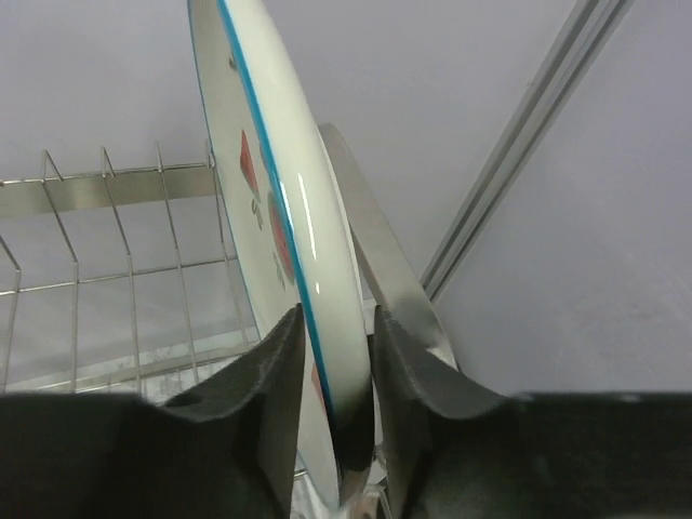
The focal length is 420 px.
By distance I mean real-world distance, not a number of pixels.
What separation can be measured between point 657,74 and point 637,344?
23.9 cm

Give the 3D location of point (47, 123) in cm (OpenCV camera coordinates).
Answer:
(-20.0, -9.2, 28.2)

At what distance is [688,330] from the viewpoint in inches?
13.93

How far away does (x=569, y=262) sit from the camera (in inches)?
17.69

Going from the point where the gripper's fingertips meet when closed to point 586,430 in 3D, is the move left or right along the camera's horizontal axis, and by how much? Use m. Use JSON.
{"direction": "right", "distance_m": 0.021}

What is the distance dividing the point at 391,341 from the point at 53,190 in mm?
267

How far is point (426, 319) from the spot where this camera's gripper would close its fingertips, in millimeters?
53

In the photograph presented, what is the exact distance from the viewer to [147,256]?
0.43m

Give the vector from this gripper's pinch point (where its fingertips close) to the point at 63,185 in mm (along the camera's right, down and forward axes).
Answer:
(-180, -69, 122)

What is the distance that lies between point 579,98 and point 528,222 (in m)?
0.14

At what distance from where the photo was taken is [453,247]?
0.60 metres

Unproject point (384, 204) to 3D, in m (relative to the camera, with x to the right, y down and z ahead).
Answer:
(0.048, -0.066, 0.499)

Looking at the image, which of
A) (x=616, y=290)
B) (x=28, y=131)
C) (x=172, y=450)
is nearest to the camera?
(x=172, y=450)

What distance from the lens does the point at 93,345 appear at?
0.52m

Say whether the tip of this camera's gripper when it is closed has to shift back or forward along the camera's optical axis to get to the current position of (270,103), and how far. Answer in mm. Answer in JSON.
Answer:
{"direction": "back", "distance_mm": 38}

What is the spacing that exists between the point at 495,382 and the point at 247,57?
0.59 meters

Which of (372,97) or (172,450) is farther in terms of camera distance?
(372,97)

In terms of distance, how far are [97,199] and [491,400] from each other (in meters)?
0.30

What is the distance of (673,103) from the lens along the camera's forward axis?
332mm

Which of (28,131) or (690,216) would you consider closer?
(28,131)

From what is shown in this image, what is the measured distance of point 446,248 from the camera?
2.021 feet

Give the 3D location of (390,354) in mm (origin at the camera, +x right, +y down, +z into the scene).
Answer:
(11, 23, 104)

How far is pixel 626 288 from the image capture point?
0.40 metres

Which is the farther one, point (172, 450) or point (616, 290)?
point (616, 290)

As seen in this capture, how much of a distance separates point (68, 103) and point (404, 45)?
0.25m

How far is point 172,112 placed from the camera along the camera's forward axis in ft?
1.01

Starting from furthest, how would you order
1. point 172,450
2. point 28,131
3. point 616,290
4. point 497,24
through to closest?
point 616,290 > point 497,24 > point 28,131 > point 172,450
